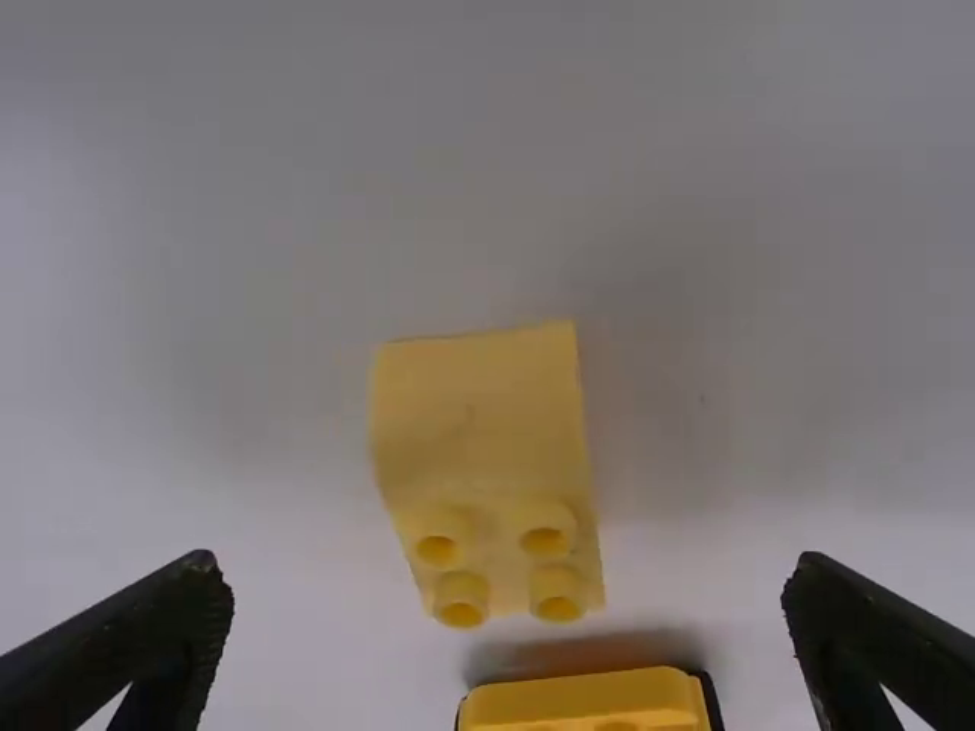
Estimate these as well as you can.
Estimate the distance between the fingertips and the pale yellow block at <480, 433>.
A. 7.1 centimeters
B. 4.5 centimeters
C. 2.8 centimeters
C
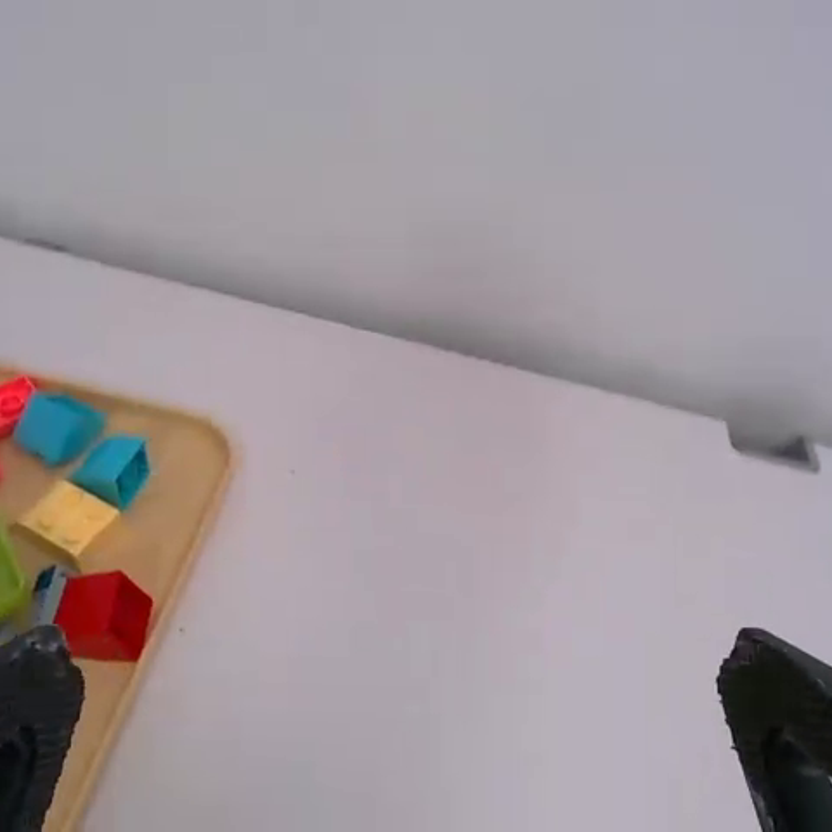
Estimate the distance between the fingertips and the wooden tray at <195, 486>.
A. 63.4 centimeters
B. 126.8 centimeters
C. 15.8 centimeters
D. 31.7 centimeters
D
